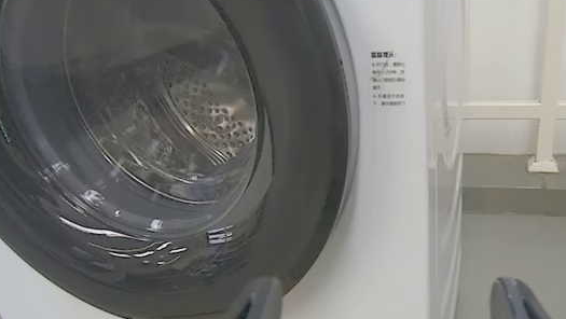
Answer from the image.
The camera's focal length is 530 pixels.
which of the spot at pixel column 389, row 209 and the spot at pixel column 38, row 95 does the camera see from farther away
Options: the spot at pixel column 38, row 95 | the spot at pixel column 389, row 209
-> the spot at pixel column 38, row 95
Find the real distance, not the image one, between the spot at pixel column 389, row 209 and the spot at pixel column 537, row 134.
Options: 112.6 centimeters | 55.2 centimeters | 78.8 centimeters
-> 78.8 centimeters
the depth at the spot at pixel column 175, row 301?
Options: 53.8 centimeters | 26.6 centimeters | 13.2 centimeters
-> 53.8 centimeters
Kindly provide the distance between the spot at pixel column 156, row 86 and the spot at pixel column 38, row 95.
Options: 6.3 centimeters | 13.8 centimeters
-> 13.8 centimeters
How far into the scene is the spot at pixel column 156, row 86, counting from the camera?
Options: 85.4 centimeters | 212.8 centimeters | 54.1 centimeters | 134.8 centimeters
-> 54.1 centimeters
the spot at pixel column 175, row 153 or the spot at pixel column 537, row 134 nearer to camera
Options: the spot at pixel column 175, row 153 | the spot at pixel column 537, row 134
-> the spot at pixel column 175, row 153
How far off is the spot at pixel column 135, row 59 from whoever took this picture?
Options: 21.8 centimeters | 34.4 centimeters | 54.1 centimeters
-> 54.1 centimeters
